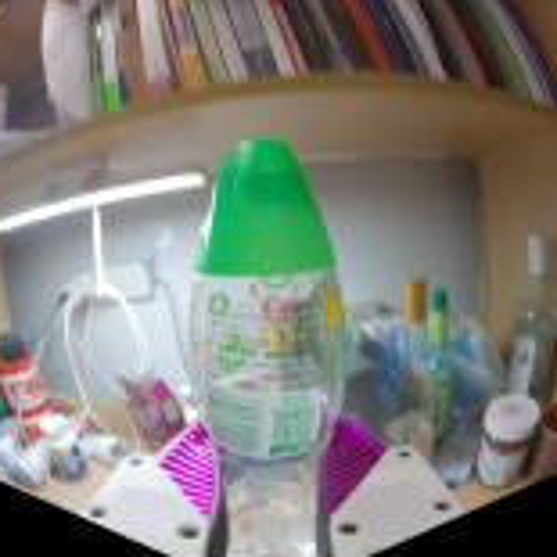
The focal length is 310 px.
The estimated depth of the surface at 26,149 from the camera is 8.0 inches.
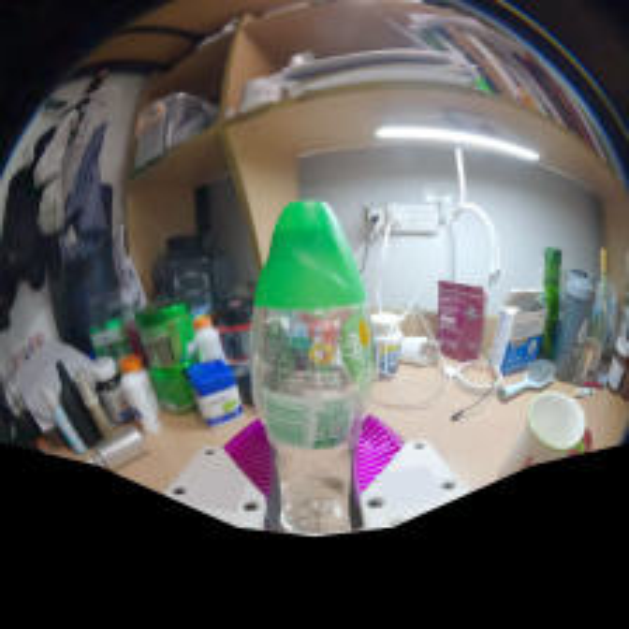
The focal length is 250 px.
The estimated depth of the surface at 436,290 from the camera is 23.4 inches.
